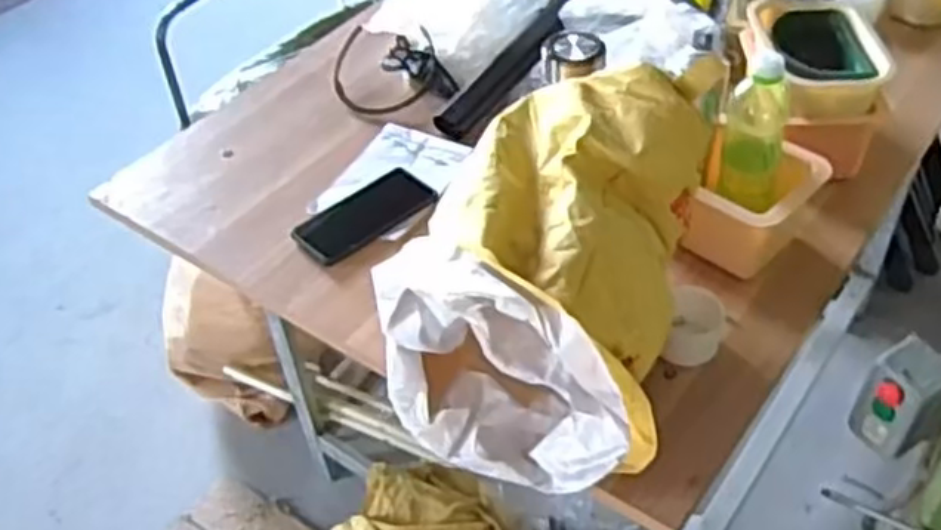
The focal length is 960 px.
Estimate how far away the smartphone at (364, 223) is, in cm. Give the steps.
Edge pixels: (304, 251), (422, 182)
Actual span across the line of sight ~ 15.9 cm
Span in the image = sqrt((422 - 304)**2 + (251 - 182)**2) = 137 px
Distance = focal length * actual span / span in the image = 960 * 15.9 / 137 = 111.4 cm
